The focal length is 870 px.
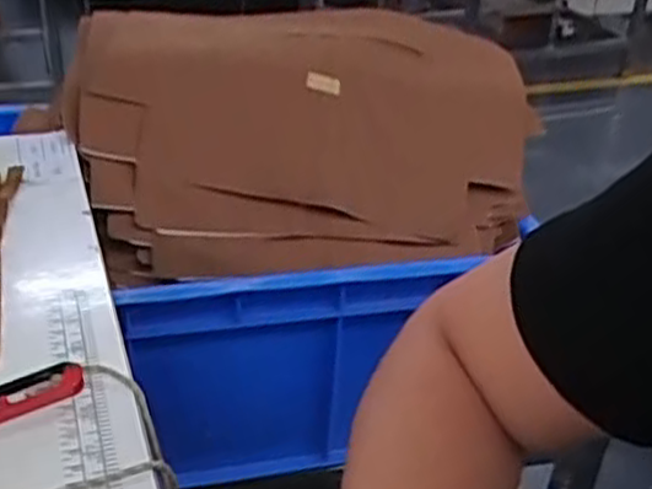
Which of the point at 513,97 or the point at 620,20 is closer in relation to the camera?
the point at 513,97

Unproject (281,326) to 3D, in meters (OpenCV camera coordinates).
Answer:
(-0.033, 0.060, 0.641)

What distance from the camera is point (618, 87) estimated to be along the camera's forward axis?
2.639 meters

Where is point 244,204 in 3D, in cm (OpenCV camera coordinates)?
(-6.1, -3.0, 65.9)

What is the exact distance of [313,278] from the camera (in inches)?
24.69

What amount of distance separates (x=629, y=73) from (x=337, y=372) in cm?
227.0

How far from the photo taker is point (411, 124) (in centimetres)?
71.8

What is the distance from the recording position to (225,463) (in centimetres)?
70.1

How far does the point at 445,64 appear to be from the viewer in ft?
2.460

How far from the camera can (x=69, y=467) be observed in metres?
0.371

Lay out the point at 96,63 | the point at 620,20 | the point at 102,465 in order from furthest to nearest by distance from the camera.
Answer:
1. the point at 620,20
2. the point at 96,63
3. the point at 102,465

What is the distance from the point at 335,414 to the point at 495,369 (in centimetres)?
32.6

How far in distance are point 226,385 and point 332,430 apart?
0.352ft

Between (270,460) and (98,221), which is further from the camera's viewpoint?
(270,460)

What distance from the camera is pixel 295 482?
2.386 ft

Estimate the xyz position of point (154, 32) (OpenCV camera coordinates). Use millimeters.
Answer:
(-134, -165, 683)

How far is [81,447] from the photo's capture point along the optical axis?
1.254 ft

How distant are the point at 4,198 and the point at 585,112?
7.355 feet

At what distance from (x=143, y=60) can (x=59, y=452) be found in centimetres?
39.2

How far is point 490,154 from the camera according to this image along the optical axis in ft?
2.438

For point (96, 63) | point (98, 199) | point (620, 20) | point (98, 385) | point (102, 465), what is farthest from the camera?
point (620, 20)

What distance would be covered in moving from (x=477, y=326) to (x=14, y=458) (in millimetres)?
216

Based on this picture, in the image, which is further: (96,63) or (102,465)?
(96,63)
